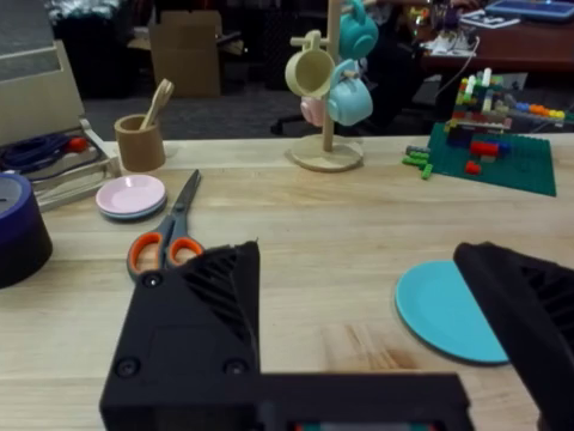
Relative to the camera, is the mug tree at (x=329, y=129) farther off than the point at (x=400, y=280)?

Yes.

How far off is the point at (x=89, y=129) from whoever took this picture?

About 59.1 centimeters.

depth from camera for the point at (x=481, y=168)

About 59.7 centimeters.

distance camera the point at (x=147, y=184)

About 52.7 centimeters.

I want to know how far the point at (x=565, y=87) is from the camera.

About 292.0 centimeters.

Distance of the point at (x=383, y=366) from the lens?

About 34.5 centimeters.

Is the point at (x=107, y=283) less than 60 centimeters from the camera?

Yes.

